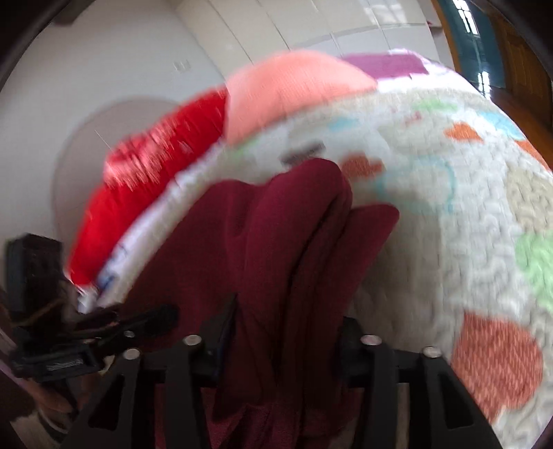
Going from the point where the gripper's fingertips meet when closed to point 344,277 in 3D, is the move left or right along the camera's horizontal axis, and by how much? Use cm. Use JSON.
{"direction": "right", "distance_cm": 3.3}

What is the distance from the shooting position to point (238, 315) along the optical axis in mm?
108

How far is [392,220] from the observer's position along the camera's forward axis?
115 millimetres

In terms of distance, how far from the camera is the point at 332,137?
0.31m

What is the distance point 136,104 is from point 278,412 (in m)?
1.92

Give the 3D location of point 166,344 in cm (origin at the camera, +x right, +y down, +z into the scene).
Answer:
(-7.6, 6.9, 12.1)

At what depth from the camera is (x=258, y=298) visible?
0.340 feet

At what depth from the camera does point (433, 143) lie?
0.19 meters

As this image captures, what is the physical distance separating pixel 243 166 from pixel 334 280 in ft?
1.15

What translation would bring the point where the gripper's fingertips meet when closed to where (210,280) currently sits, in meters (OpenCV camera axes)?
(-0.044, -0.014, 0.002)

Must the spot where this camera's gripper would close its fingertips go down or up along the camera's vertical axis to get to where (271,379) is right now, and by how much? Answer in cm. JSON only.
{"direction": "down", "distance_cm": 2.4}

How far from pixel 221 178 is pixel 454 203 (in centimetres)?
40.3

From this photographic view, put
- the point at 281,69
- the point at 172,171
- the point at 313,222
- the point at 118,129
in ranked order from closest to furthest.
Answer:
the point at 313,222 → the point at 281,69 → the point at 172,171 → the point at 118,129

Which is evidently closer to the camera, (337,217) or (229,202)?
(337,217)

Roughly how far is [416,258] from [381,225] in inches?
2.27

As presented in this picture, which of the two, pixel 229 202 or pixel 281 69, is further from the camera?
pixel 281 69

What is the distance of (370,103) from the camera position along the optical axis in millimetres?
337

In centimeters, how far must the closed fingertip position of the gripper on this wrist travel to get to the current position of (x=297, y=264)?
3.5

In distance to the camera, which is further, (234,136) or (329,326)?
(234,136)

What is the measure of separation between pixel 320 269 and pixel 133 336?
13.0cm

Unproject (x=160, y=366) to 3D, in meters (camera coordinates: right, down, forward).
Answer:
(-0.044, 0.046, 0.062)

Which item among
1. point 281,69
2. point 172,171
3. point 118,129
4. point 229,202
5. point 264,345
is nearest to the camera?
point 264,345

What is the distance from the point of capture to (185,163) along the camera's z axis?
583mm

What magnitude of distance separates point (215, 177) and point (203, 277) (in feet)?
1.16

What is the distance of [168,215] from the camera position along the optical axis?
427mm

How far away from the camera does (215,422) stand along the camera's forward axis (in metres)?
0.08

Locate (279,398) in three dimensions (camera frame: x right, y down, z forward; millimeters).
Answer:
(1, 70, 79)
